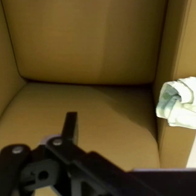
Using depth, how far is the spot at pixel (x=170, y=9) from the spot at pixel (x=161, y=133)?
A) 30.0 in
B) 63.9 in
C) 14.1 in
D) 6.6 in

C

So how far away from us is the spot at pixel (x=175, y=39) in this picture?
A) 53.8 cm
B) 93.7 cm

A

